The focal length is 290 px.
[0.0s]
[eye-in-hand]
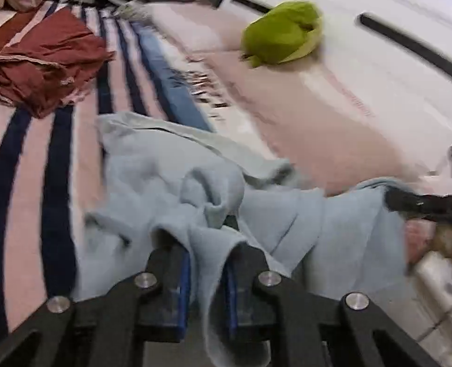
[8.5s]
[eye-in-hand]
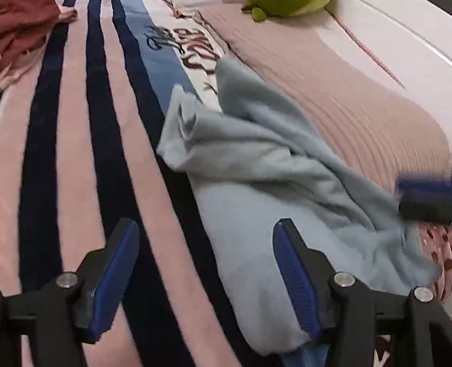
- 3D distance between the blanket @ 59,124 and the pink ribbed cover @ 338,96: 15.3 in.
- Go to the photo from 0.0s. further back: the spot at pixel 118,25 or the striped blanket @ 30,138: The spot at pixel 118,25.
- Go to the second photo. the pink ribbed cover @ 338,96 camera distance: 16.1 in.
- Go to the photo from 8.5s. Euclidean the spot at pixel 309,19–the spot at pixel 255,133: 25.5 in.
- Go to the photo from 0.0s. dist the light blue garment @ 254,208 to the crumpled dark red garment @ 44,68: 15.9 in.
